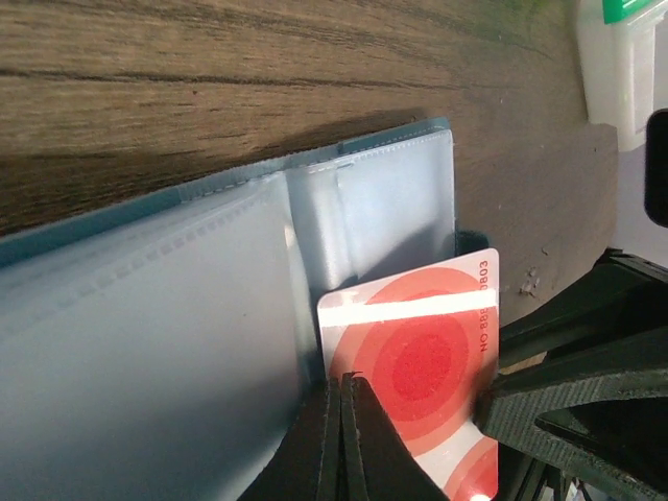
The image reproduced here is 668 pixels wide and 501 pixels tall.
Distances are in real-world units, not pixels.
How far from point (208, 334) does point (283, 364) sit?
0.066 ft

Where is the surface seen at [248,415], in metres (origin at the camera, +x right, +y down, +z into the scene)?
(-0.017, 0.030, 0.077)

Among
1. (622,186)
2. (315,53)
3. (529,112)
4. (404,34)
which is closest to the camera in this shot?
(315,53)

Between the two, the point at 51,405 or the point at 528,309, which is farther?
the point at 528,309

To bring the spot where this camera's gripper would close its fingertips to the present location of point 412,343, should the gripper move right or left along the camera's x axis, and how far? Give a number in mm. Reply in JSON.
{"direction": "right", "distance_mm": 18}

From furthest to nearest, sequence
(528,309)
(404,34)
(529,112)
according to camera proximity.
(528,309) > (529,112) > (404,34)

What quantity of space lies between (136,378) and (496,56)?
192 millimetres

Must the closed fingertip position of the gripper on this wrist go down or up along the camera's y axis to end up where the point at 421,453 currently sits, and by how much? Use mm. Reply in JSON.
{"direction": "down", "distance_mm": 20}

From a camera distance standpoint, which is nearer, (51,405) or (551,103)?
(51,405)

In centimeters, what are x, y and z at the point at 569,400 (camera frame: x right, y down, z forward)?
(6.4, 4.0, 11.1)

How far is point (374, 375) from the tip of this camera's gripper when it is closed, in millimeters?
11

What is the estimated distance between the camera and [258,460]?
80 mm

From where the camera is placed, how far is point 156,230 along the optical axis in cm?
6.1

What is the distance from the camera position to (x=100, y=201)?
0.063 m

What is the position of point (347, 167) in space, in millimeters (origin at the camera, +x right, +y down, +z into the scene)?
(2, -19, 89)

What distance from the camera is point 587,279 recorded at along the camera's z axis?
15.0cm

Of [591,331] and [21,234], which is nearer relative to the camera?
[21,234]

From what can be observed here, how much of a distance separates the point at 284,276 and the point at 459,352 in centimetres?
5.8

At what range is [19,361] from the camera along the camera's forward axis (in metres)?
0.049

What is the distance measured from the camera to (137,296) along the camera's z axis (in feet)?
0.192

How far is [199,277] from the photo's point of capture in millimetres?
66

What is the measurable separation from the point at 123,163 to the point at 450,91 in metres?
0.123

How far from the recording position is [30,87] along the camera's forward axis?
0.055 meters

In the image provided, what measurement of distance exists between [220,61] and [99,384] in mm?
60

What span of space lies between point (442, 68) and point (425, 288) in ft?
0.286

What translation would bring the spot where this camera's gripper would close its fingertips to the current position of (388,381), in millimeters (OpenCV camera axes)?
(12, -3, 7)

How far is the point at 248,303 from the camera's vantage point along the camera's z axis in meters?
0.074
